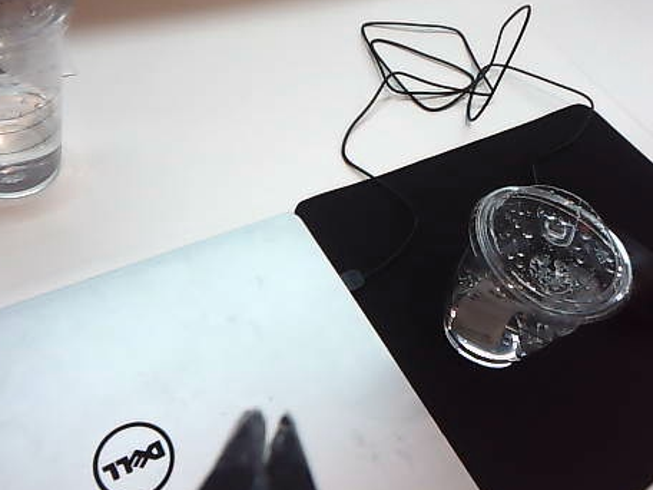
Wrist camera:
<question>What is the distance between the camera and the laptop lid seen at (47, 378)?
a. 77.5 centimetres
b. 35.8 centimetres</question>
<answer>b</answer>
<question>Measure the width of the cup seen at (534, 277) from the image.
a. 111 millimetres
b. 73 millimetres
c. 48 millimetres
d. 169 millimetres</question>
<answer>a</answer>
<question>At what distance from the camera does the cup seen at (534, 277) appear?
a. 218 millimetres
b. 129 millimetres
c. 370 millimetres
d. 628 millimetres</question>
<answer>c</answer>
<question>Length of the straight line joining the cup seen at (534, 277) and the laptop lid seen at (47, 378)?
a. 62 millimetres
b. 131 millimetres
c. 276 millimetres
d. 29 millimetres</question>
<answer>c</answer>
